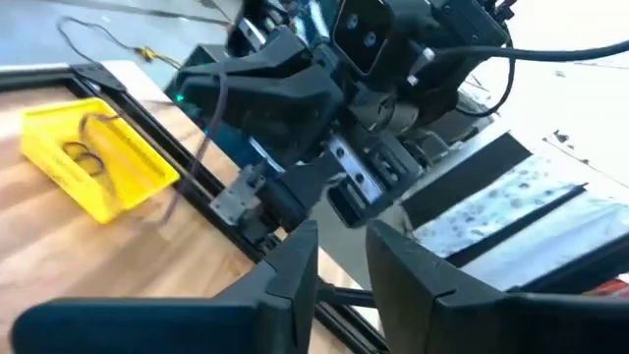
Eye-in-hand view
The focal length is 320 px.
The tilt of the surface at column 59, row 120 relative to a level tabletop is 79°.
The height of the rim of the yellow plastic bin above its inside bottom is 54 mm.
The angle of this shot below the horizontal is 24°.
